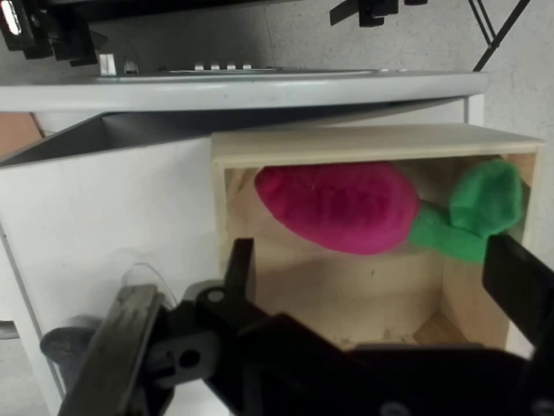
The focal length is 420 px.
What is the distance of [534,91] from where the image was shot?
1041 millimetres

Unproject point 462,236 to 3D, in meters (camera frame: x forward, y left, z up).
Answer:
(0.174, -0.078, -0.012)

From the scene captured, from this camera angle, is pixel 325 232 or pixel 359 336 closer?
pixel 325 232

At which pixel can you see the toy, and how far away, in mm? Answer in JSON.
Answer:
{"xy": [380, 208], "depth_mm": 168}

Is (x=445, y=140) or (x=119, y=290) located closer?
(x=445, y=140)

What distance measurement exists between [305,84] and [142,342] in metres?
0.104

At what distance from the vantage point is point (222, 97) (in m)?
0.151

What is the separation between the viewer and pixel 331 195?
6.79 inches

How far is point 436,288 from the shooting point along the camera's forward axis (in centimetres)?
23.8

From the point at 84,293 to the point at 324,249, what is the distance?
127 millimetres

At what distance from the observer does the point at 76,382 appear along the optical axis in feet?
0.281

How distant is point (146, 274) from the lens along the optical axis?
8.88 inches

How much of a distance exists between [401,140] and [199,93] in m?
0.082

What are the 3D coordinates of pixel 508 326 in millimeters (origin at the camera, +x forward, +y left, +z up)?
(176, -98, -50)

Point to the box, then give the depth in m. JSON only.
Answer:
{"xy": [376, 141], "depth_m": 0.170}

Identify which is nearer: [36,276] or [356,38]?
[36,276]

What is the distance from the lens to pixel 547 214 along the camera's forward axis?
1.153 metres

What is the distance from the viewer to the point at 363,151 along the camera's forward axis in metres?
0.156

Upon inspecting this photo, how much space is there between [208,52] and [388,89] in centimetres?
87.8
